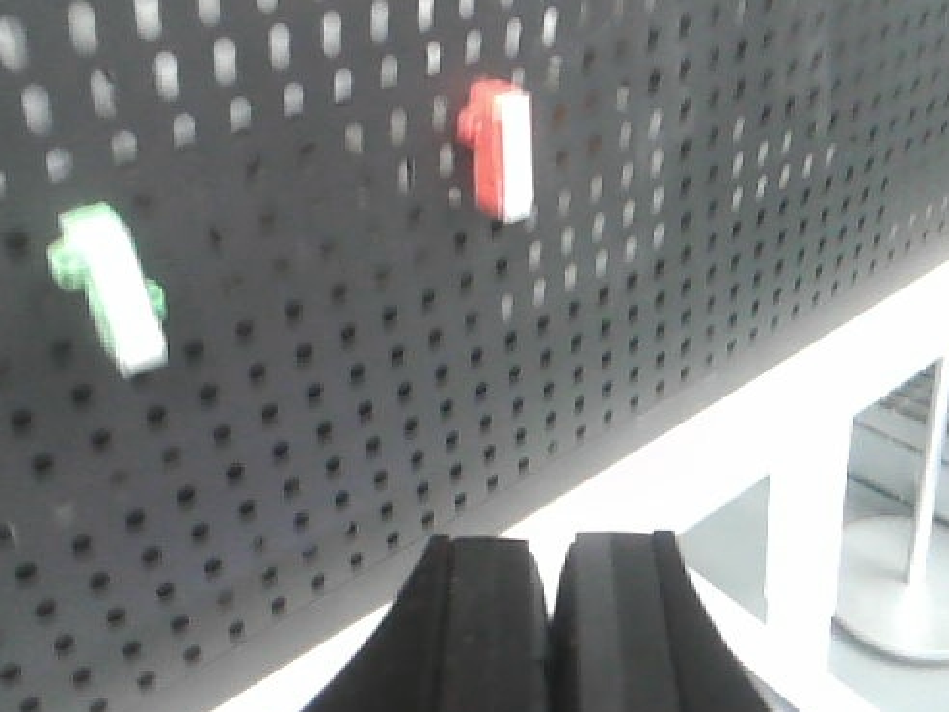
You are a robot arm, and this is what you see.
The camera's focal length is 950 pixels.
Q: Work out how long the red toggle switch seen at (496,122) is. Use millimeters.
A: 45 millimeters.
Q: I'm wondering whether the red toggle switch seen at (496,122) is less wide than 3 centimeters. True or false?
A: True.
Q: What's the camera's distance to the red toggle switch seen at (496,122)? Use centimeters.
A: 30.4 centimeters.
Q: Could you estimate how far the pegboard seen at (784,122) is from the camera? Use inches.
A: 16.7 inches.
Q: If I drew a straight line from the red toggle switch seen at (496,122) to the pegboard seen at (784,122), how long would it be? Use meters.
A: 0.173 meters.
